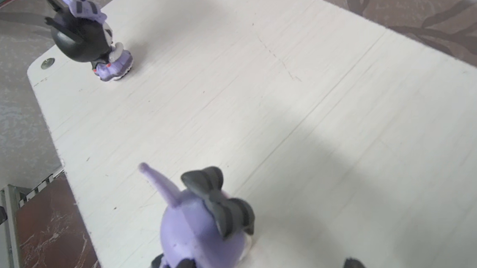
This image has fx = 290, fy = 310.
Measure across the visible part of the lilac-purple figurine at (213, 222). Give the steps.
Real span ≈ 3.7 cm
Edges: (160, 229), (254, 218)
Span in the image = √((254 − 160)² + (229 − 218)²) = 95 px
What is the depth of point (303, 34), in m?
0.190
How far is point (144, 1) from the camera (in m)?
0.265
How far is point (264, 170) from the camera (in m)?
0.148
